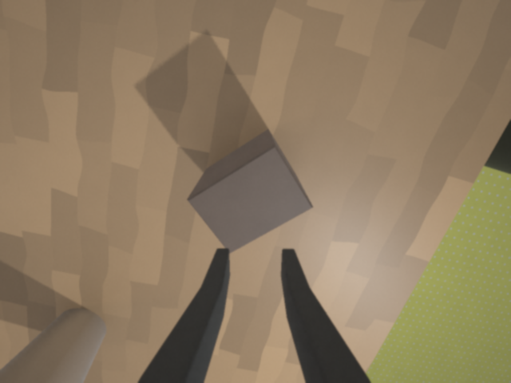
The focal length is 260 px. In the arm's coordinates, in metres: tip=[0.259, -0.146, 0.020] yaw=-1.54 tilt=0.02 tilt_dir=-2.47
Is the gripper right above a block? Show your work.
Block: at (249, 193)
Spot straight below the gripper: (254, 204)
Error right in the picture ≈ -0.004 m
Error up in the picture ≈ 0.008 m
Picture right, in the arm's axes = (cos(yaw), sin(yaw)) = (cos(-1.54), sin(-1.54)) = (0.031, -1.000)
Picture up, in the arm's axes = (-sin(yaw), cos(yaw)) = (1.000, 0.031)
Move = error right · picture right + error up · picture up = -0.004 · (0.031, -1.000) + 0.008 · (1.000, 0.031) = (0.008, 0.004) m
New position = tip + move = (0.259, -0.146) + (0.008, 0.004) = (0.267, -0.142) m
Distance to move = √(0.008² + 0.004²) = 0.009 m
Lined up (within 0.02 m)? 0.009 < 0.02, so yes
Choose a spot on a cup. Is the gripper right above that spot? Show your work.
Cup: at (58, 350)
Spot straight below the gripper: (254, 204)
Error right in the picture ≈ -0.180 m
Error up in the picture ≈ -0.156 m
Picture right, in the arm's axes = (cos(yaw), sin(yaw)) = (cos(-1.54), sin(-1.54)) = (0.031, -1.000)
Picture up, in the arm's axes = (-sin(yaw), cos(yaw)) = (1.000, 0.031)
Move = error right · picture right + error up · picture up = -0.180 · (0.031, -1.000) + (-0.156) · (1.000, 0.031) = (-0.162, 0.175) m
New position = tip + move = (0.259, -0.146) + (-0.162, 0.175) = (0.097, 0.029) m
Distance to move = √((-0.162)² + 0.175²) = 0.238 m
Lined up (within 0.02 m)? 0.238 ≥ 0.02, so no
